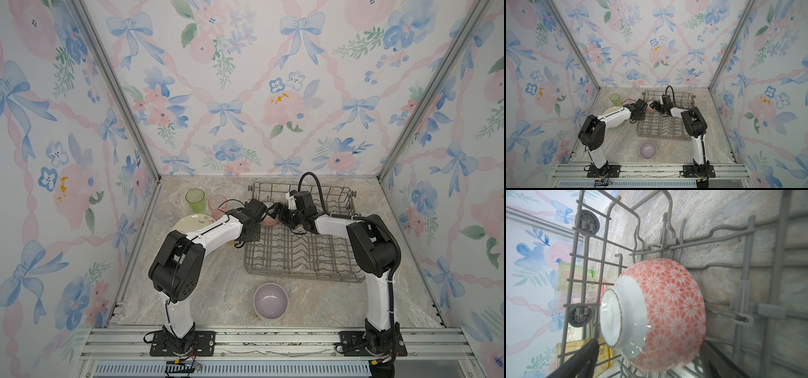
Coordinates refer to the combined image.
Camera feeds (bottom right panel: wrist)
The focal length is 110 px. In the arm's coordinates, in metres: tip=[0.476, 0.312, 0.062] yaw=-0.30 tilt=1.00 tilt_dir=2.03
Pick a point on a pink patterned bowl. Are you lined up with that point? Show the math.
Pink patterned bowl: pixel (669, 306)
Where the gripper would land if lowered straight down: (647, 344)
Error right in the picture ~ 0.032 m
Error up in the picture ~ 0.031 m
Picture right, in the arm's axes = (cos(yaw), sin(yaw)) = (cos(-0.30), sin(-0.30)) = (0.955, -0.296)
Picture up, in the arm's axes = (-sin(yaw), cos(yaw)) = (0.296, 0.955)
Move = error right * picture right + error up * picture up = 0.032 * (0.955, -0.296) + 0.031 * (0.296, 0.955) = (0.040, 0.020) m
Target = tip + move = (0.476, 0.312) + (0.040, 0.020) = (0.516, 0.332) m
Distance to move = sqrt(0.040**2 + 0.020**2) = 0.045 m
Lined up (within 0.02 m)? 0.045 >= 0.02, so no
